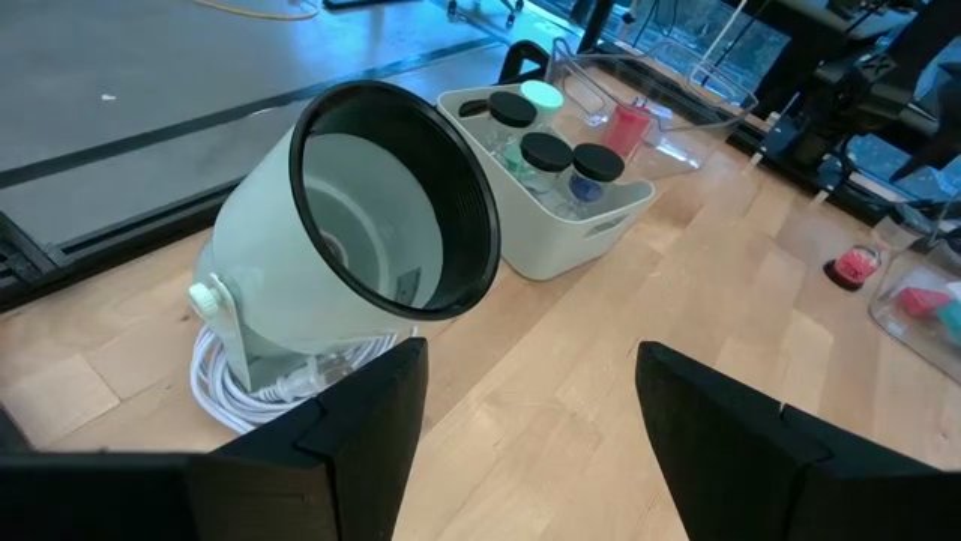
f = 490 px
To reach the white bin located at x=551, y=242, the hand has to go right.
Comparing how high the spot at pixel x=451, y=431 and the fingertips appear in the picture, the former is lower.
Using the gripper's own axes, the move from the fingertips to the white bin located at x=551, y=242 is 1.7 inches right, 2.2 inches down and 11.3 inches forward.
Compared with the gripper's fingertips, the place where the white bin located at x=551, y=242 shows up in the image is higher.
